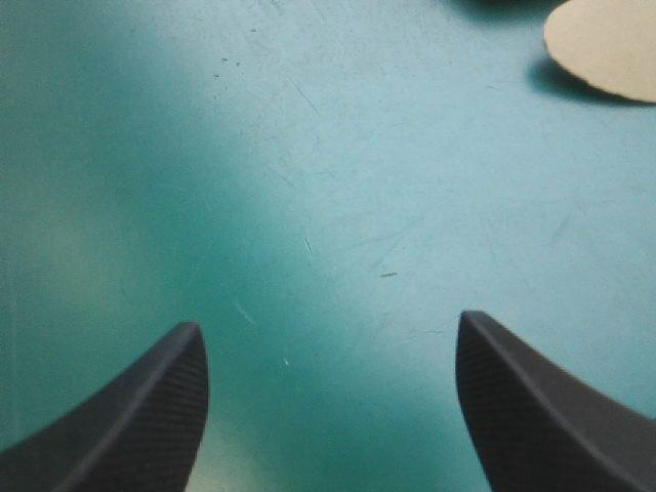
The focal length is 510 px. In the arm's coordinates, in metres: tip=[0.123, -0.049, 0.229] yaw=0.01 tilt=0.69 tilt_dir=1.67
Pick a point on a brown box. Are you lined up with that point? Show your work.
Brown box: at (605, 46)
Going straight down, the gripper lands at: (354, 375)
Offset right in the image ~ 0.162 m
Offset up in the image ~ 0.186 m
Image right, in the arm's axes = (cos(yaw), sin(yaw)) = (cos(0.01), sin(0.01)) = (1.000, 0.010)
Image up, in the arm's axes = (-sin(yaw), cos(yaw)) = (-0.010, 1.000)
Move = offset right * image right + offset up * image up = 0.162 * (1.000, 0.010) + 0.186 * (-0.010, 1.000) = (0.160, 0.188) m
Goal = tip + move = (0.123, -0.049) + (0.160, 0.188) = (0.283, 0.139) m
Distance to move = sqrt(0.160**2 + 0.188**2) = 0.247 m
Lined up (within 0.02 m)? 0.247 >= 0.02, so no
